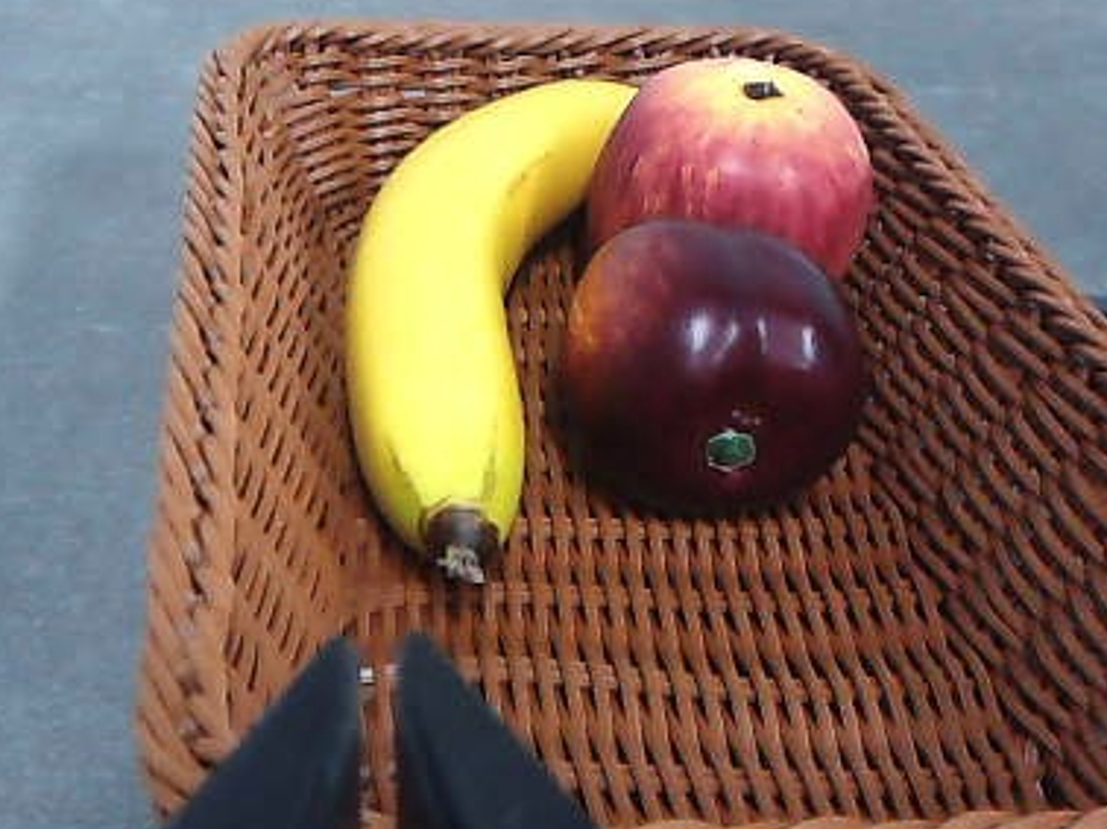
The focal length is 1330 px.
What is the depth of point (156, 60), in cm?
51.7
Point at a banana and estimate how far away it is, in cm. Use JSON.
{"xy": [452, 224], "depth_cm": 32.0}
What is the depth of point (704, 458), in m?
0.28
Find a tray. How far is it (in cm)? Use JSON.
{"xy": [959, 704], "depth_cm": 26.0}
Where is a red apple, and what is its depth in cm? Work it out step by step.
Location: (739, 142)
Edges: (607, 145), (869, 174)
Span in pixels = sqrt((869 - 607)^2 + (174 - 145)^2) = 264 px
Physical span ≈ 6.3 cm
Depth = focal length * physical span / span in pixels = 1330 * 6.3 / 264 = 31.7 cm
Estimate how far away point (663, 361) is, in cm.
27.1
